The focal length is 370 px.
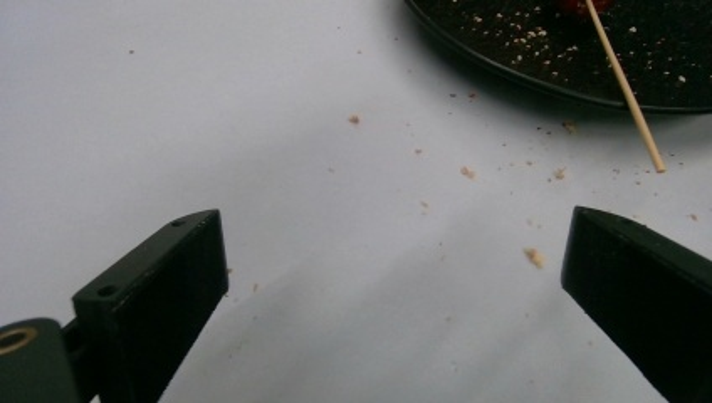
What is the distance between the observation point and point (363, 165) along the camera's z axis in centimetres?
15.2

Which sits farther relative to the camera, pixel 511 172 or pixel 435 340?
pixel 511 172

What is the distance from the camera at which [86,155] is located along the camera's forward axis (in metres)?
0.151

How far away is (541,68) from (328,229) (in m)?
0.120

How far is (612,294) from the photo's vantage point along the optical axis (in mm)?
77

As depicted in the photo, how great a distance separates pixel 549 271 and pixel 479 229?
0.092 feet

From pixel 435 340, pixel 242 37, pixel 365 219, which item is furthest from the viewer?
pixel 242 37

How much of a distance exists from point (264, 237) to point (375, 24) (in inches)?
5.46

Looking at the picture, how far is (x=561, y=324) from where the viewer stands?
0.391 ft

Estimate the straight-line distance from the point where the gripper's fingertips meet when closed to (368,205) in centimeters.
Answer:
2.9

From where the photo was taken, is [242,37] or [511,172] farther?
[242,37]

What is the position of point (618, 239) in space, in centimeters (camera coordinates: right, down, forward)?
(5.4, 0.8, 7.4)

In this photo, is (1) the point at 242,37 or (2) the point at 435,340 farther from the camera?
(1) the point at 242,37

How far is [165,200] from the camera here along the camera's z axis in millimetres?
141

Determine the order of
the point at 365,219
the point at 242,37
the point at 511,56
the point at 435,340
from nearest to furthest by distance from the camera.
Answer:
the point at 435,340 → the point at 365,219 → the point at 511,56 → the point at 242,37

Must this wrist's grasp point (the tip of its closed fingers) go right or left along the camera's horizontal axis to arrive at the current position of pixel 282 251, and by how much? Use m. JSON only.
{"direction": "left", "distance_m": 0.036}

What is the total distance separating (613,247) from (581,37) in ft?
0.516

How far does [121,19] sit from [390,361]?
0.224 m

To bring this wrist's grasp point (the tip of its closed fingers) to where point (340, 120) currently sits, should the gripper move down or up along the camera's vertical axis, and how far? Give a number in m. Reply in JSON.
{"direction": "up", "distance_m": 0.044}

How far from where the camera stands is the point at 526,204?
5.65 inches

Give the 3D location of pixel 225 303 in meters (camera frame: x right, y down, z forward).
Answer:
(-0.043, 0.034, 0.121)

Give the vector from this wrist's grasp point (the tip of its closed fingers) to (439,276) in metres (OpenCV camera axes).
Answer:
(0.019, 0.019, 0.014)

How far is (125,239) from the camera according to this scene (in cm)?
13.2

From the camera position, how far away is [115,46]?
188mm

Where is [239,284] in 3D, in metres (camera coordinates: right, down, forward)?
(-0.040, 0.028, 0.124)

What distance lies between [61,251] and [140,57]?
0.106 meters

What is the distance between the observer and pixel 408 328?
118 millimetres
